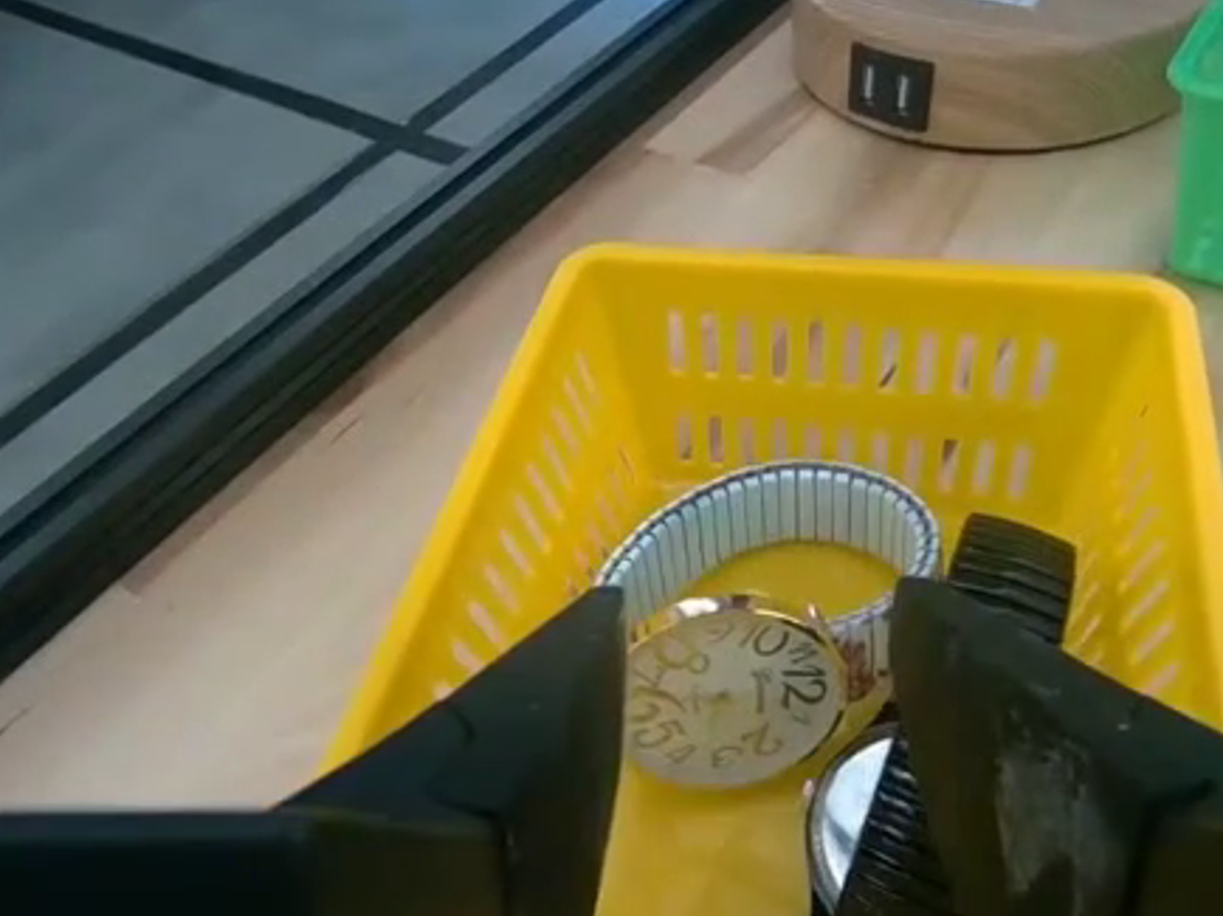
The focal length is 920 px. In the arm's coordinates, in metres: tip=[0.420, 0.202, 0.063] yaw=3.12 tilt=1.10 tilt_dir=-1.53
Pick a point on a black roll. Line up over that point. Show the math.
Black roll: pixel (1013, 576)
Spot straight below the gripper: (791, 827)
Error right in the image ~ 0.039 m
Error up in the image ~ 0.023 m
Image right, in the arm's axes = (cos(yaw), sin(yaw)) = (cos(3.12), sin(3.12)) = (-1.000, 0.022)
Image up, in the arm's axes = (-sin(yaw), cos(yaw)) = (-0.022, -1.000)
Move = error right * image right + error up * image up = 0.039 * (-1.000, 0.022) + 0.023 * (-0.022, -1.000) = (-0.040, -0.022) m
Target = tip + move = (0.420, 0.202) + (-0.040, -0.022) = (0.380, 0.180) m
Distance to move = sqrt((-0.040)**2 + (-0.022)**2) = 0.046 m
Already lined up (within 0.02 m)? 0.046 >= 0.02, so no
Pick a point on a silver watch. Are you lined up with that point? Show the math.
Silver watch: pixel (722, 691)
Spot straight below the gripper: (791, 827)
Error right in the image ~ -0.009 m
Error up in the image ~ 0.013 m
Image right, in the arm's axes = (cos(yaw), sin(yaw)) = (cos(3.12), sin(3.12)) = (-1.000, 0.022)
Image up, in the arm's axes = (-sin(yaw), cos(yaw)) = (-0.022, -1.000)
Move = error right * image right + error up * image up = -0.009 * (-1.000, 0.022) + 0.013 * (-0.022, -1.000) = (0.009, -0.013) m
Target = tip + move = (0.420, 0.202) + (0.009, -0.013) = (0.429, 0.189) m
Distance to move = sqrt(0.009**2 + (-0.013)**2) = 0.016 m
Lined up (within 0.02 m)? 0.016 < 0.02, so yes
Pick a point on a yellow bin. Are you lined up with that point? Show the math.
Yellow bin: pixel (874, 288)
Spot straight below the gripper: (791, 827)
Error right in the image ~ 0.023 m
Error up in the image ~ 0.075 m
Image right, in the arm's axes = (cos(yaw), sin(yaw)) = (cos(3.12), sin(3.12)) = (-1.000, 0.022)
Image up, in the arm's axes = (-sin(yaw), cos(yaw)) = (-0.022, -1.000)
Move = error right * image right + error up * image up = 0.023 * (-1.000, 0.022) + 0.075 * (-0.022, -1.000) = (-0.025, -0.074) m
Target = tip + move = (0.420, 0.202) + (-0.025, -0.074) = (0.395, 0.128) m
Distance to move = sqrt((-0.025)**2 + (-0.074)**2) = 0.078 m
Lined up (within 0.02 m)? 0.078 >= 0.02, so no
